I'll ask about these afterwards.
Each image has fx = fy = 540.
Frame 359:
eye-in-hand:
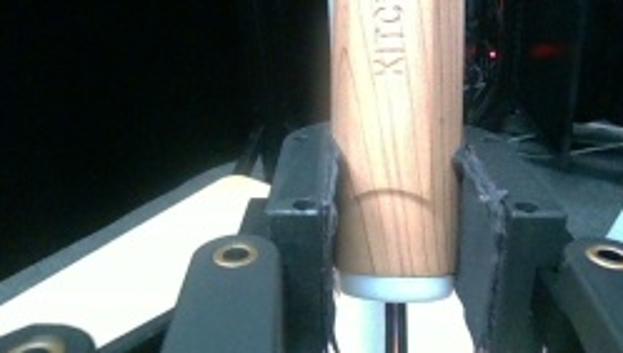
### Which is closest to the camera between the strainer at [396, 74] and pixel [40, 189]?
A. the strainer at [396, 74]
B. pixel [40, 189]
A

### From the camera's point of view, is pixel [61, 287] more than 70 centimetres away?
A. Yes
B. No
B

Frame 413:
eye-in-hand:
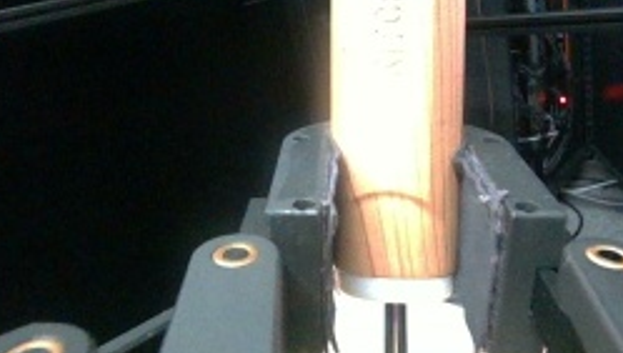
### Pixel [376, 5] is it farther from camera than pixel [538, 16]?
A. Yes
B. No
B

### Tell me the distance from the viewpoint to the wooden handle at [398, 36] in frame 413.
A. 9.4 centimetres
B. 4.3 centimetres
A

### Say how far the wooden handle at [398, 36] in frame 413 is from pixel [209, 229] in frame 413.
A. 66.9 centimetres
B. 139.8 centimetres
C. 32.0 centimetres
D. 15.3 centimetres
B

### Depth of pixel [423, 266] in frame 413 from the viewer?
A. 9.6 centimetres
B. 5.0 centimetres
A

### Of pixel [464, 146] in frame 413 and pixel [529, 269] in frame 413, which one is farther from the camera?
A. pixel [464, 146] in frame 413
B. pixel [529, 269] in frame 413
A

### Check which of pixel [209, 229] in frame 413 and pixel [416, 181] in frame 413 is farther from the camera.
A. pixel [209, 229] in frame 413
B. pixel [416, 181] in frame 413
A

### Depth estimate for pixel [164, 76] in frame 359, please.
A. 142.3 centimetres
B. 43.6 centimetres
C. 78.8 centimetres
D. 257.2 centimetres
A

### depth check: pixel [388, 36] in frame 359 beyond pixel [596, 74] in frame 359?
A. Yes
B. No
B

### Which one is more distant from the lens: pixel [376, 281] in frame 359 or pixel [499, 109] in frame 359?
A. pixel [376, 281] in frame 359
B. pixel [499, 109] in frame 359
B

